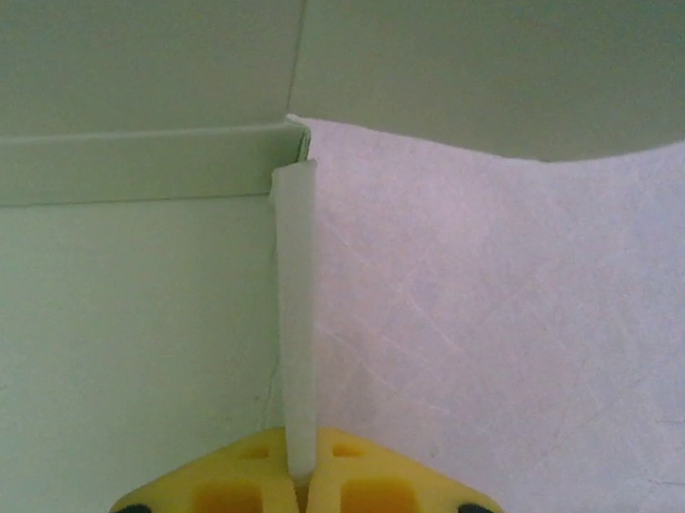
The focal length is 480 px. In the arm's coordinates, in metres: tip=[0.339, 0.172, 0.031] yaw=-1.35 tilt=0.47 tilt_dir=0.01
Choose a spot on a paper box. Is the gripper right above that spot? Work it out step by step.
Paper box: at (97, 339)
Going straight down, the gripper lands at: (293, 423)
Error right in the image ~ -0.045 m
Error up in the image ~ 0.020 m
Image right, in the arm's axes = (cos(yaw), sin(yaw)) = (cos(-1.35), sin(-1.35)) = (0.219, -0.976)
Image up, in the arm's axes = (-sin(yaw), cos(yaw)) = (0.976, 0.219)
Move = error right * image right + error up * image up = -0.045 * (0.219, -0.976) + 0.020 * (0.976, 0.219) = (0.010, 0.048) m
Target = tip + move = (0.339, 0.172) + (0.010, 0.048) = (0.349, 0.220) m
Distance to move = sqrt(0.010**2 + 0.048**2) = 0.049 m
Lined up (within 0.02 m)? 0.049 >= 0.02, so no
